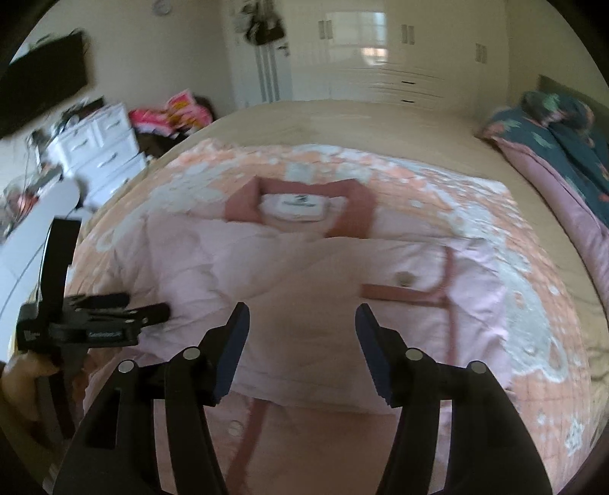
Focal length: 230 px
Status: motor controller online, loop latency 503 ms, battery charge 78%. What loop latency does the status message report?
503 ms
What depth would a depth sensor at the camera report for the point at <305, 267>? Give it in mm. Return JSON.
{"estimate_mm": 203}
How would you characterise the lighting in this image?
Somewhat dim indoor lighting
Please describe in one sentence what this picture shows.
A pale pink jacket with darker pink trim lies on a patterned cover on a bed, with black gripper jaws in the foreground and a second hand-held device at the left.
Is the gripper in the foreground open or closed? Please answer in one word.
Open
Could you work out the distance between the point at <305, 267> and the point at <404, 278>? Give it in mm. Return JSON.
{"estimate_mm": 85}
